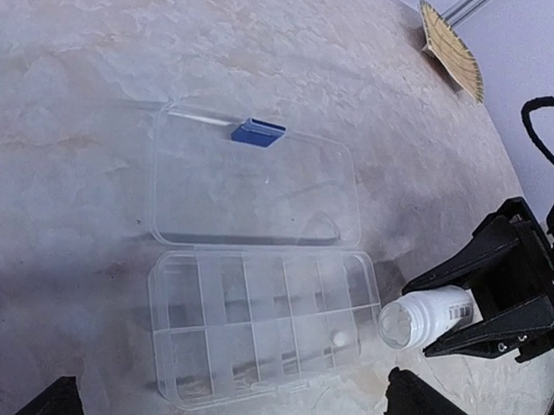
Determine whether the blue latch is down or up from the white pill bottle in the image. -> up
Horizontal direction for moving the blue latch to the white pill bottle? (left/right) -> right
